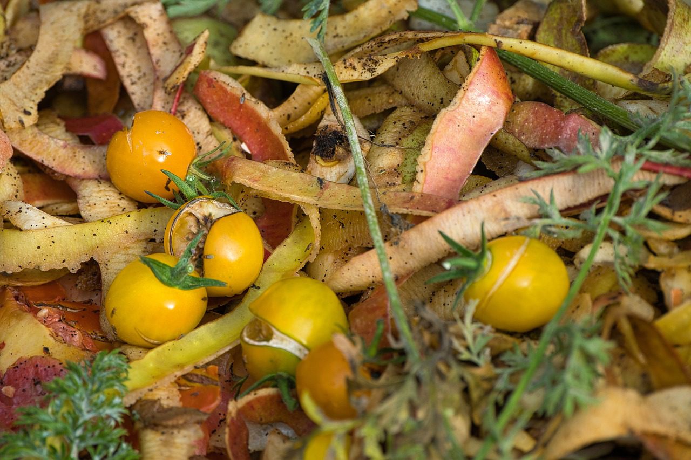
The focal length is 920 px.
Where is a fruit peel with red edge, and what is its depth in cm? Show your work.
Pixel: (465, 128)
Edge pixels: (429, 192), (500, 61)
Size in pixels = sqrt((500 - 429)**2 + (192 - 61)**2) = 149 px
Physical size ~ 4.4 cm
Depth = focal length * physical size / size in pixels = 920 * 4.4 / 149 = 27.2 cm
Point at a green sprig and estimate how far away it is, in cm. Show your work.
Pixel: (367, 204)
Edge pixels: (320, 43), (414, 361)
Size in pixels = sqrt((414 - 320)**2 + (361 - 43)**2) = 332 px
Physical size ~ 8.8 cm
Depth = focal length * physical size / size in pixels = 920 * 8.8 / 332 = 24.4 cm
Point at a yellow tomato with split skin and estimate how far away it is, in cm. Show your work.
Pixel: (290, 324)
Edge pixels: (246, 363), (330, 290)
Size in pixels = sqrt((330 - 246)**2 + (363 - 290)**2) = 111 px
Physical size ~ 3.0 cm
Depth = focal length * physical size / size in pixels = 920 * 3.0 / 111 = 24.9 cm
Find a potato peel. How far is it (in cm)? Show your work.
Pixel: (320, 190)
Edge pixels: (219, 171), (453, 204)
Size in pixels = sqrt((453 - 219)**2 + (204 - 171)**2) = 236 px
Physical size ~ 6.9 cm
Depth = focal length * physical size / size in pixels = 920 * 6.9 / 236 = 26.9 cm
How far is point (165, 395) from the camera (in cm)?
25.1
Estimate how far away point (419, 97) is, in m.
0.296
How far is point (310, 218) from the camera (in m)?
0.269
